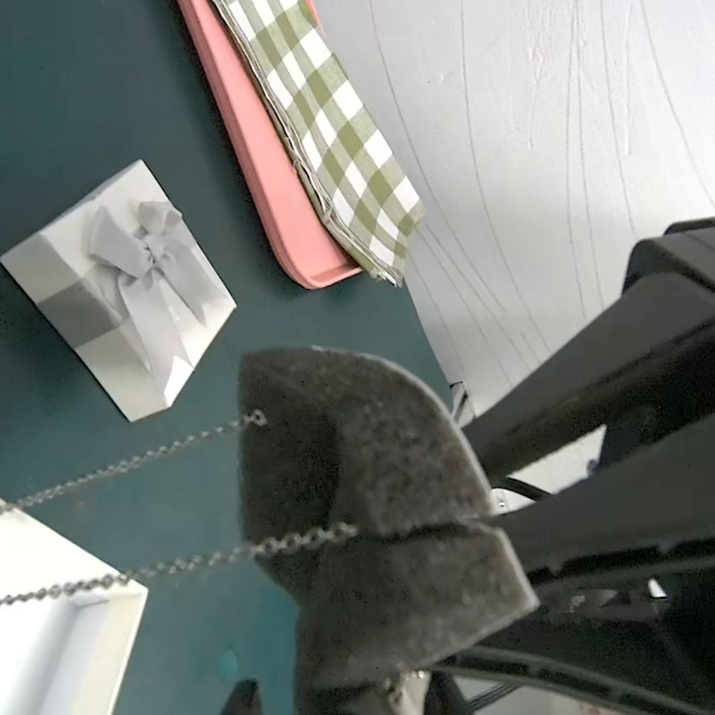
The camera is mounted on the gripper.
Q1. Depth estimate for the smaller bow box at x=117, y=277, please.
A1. 22 cm, roughly.

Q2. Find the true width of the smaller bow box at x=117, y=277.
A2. Somewhere near 7 cm.

